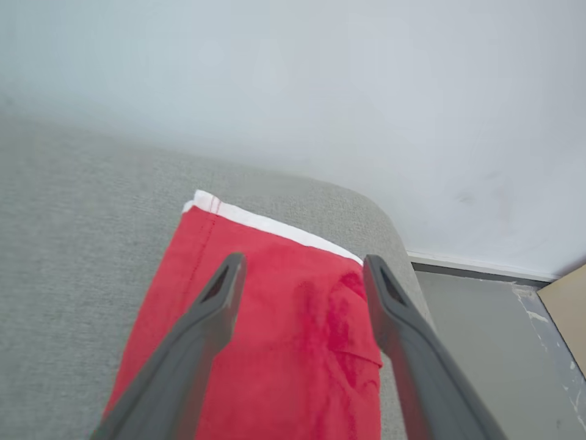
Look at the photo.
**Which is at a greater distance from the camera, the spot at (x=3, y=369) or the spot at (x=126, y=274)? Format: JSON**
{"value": "spot at (x=126, y=274)"}

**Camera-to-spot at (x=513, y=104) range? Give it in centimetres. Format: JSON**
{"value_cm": 43.9}

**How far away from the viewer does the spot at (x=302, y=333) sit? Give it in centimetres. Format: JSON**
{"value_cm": 19.9}

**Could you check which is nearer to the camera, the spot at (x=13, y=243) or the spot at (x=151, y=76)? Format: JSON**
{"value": "spot at (x=13, y=243)"}

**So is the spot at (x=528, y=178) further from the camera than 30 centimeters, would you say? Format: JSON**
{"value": true}

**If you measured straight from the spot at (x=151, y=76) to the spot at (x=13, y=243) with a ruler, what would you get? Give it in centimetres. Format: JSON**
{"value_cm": 26.7}

